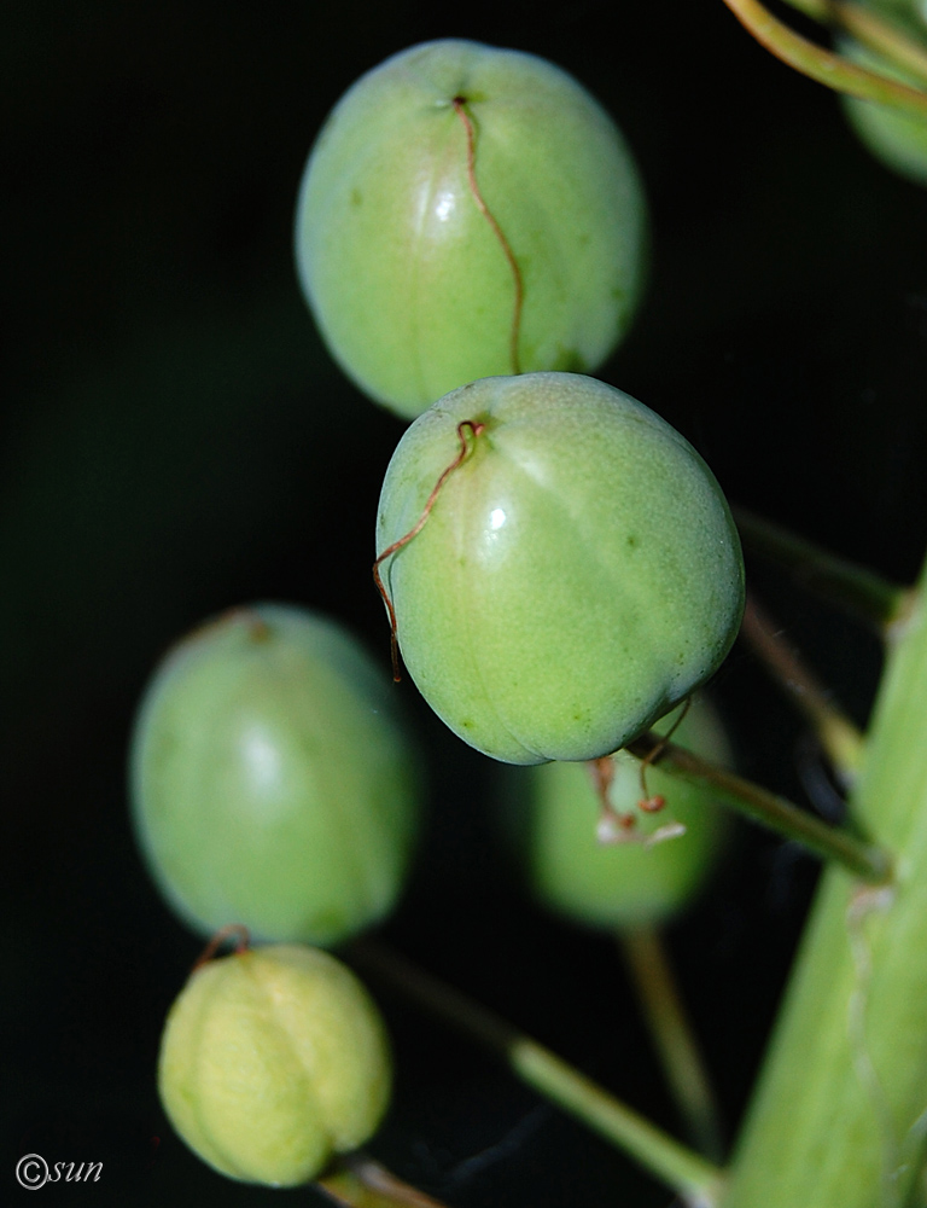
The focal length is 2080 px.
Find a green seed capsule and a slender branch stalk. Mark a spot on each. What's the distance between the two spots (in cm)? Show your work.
Green seed capsule: pixel (558, 565), depth ≈ 8.3 cm
Slender branch stalk: pixel (768, 808), depth ≈ 9.5 cm
Gap in the image plane ≈ 1.5 cm
Depth gap = 9.5 - 8.3 = 1.2 cm
Total distance = √(gap in the image plane² + depth gap²) = √(1.5² + 1.2²) = 1.9 cm
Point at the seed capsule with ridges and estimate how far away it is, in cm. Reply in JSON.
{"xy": [441, 238], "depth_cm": 9.8}
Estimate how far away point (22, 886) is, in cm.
14.6
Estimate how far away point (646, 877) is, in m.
0.123
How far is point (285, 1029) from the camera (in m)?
0.099
